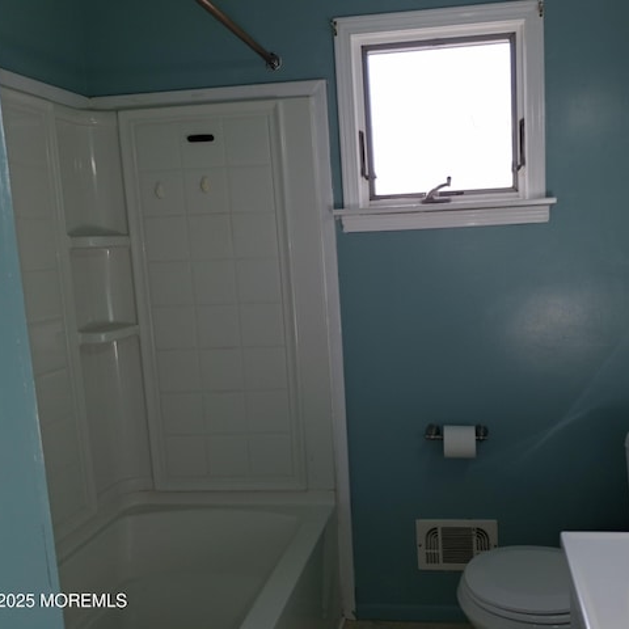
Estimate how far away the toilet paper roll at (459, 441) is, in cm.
214.6
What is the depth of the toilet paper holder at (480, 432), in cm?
221.3
